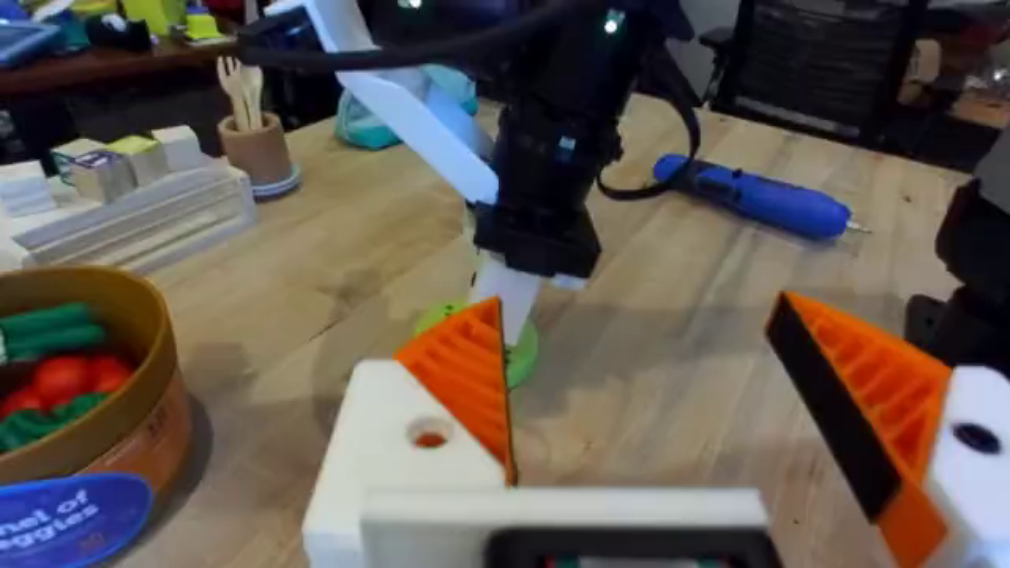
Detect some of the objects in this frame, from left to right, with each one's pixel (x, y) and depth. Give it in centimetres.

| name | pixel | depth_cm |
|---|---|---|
| green toy vegetable | [32, 335] | 28.7 |
| red toy vegetable | [57, 379] | 28.7 |
| red toy vegetable | [108, 373] | 30.5 |
| white tray | [180, 215] | 49.3 |
| wooden fork | [229, 74] | 59.0 |
| brown cup | [262, 153] | 56.3 |
| white saucer | [280, 188] | 58.1 |
| teal pouch | [355, 125] | 68.2 |
| green round object | [521, 358] | 39.6 |
| blue electric screwdriver | [813, 215] | 56.8 |
| black mesh chair | [827, 68] | 152.9 |

